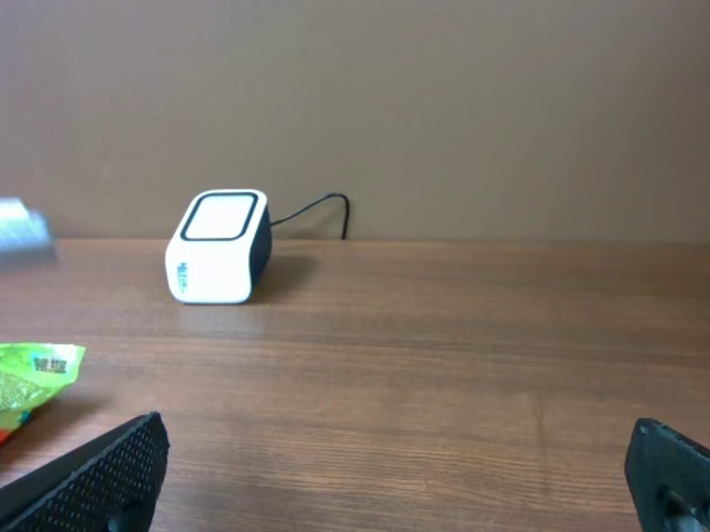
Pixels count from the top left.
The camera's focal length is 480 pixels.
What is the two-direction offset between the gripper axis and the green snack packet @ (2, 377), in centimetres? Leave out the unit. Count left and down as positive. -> (28.9, 14.8)
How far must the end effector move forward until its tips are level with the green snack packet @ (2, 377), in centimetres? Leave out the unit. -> 20.7
